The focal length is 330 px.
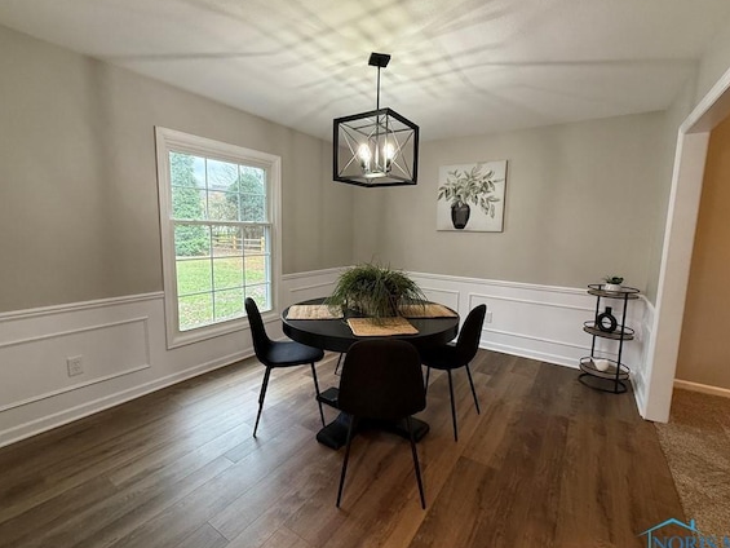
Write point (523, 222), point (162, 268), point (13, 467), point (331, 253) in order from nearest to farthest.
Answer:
point (13, 467)
point (162, 268)
point (523, 222)
point (331, 253)

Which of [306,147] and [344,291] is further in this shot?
[306,147]

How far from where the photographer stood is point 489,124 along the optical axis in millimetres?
3278

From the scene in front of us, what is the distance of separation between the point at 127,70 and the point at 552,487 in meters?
3.73

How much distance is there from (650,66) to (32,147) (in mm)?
3851

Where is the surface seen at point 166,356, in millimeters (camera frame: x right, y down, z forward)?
(-1624, 665, 2752)

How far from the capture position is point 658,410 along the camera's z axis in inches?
91.6

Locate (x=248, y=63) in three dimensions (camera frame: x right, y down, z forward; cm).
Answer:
(-77, -141, 221)

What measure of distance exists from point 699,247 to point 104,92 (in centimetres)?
469

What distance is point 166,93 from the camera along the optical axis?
256cm

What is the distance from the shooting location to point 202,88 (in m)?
2.61

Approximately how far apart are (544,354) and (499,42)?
2.89 meters

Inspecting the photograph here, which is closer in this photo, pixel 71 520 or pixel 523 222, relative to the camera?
pixel 71 520

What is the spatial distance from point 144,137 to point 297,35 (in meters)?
1.43

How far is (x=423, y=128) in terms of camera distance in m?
3.48

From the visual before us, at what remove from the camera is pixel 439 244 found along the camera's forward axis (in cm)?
397

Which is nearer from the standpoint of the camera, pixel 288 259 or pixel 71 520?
pixel 71 520

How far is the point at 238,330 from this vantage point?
130 inches

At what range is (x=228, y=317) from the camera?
10.7 feet

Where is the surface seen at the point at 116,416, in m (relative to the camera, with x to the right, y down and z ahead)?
(-1.71, 0.98, 2.34)

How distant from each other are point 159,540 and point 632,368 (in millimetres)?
3630

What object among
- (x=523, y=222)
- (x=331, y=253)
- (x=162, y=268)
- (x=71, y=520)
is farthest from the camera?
(x=331, y=253)

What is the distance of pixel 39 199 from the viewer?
2.04m
